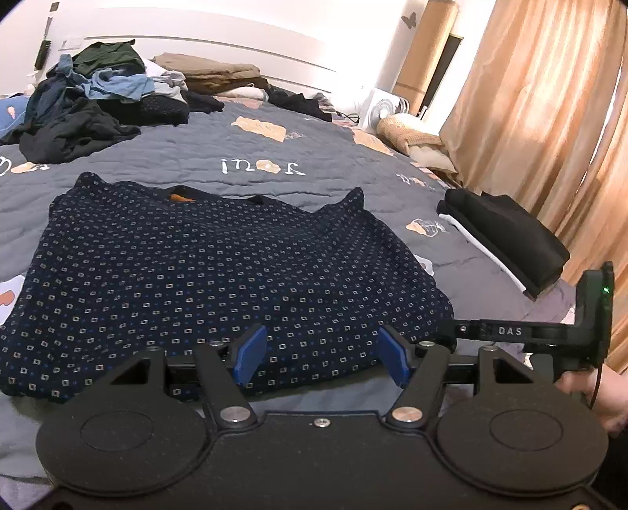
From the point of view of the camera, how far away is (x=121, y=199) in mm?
298

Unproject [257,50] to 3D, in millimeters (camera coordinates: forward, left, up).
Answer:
(1443, 400, 1288)

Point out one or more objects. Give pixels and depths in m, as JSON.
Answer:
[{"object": "patterned shirt", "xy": [204, 275], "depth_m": 0.254}]

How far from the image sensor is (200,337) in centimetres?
21.3

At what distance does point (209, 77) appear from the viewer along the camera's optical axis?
116.5 cm

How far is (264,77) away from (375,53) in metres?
0.968

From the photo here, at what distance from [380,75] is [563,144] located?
1.481m

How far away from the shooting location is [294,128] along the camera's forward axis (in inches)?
40.98

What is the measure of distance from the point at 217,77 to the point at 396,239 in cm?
133.7

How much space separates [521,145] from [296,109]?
1.275 metres

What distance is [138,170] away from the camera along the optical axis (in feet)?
1.434

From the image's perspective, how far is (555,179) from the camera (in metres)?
1.124

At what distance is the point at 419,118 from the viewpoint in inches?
76.30

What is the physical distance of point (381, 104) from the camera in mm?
1831

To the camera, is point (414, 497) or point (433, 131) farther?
point (433, 131)

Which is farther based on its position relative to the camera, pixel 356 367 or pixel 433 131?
pixel 433 131

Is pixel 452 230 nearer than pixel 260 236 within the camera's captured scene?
No

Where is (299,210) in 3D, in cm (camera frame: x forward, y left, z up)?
(44.9, 3.5, 7.5)
